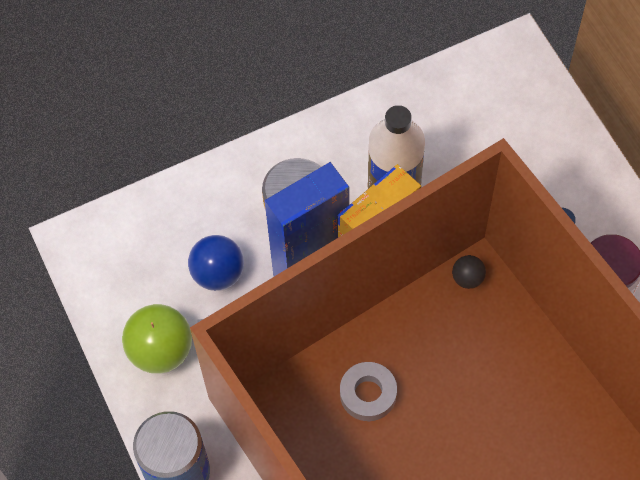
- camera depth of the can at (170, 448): 154 cm.
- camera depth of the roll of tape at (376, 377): 167 cm.
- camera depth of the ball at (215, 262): 169 cm.
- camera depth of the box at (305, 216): 156 cm.
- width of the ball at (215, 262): 6 cm.
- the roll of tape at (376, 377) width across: 6 cm.
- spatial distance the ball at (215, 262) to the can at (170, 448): 25 cm.
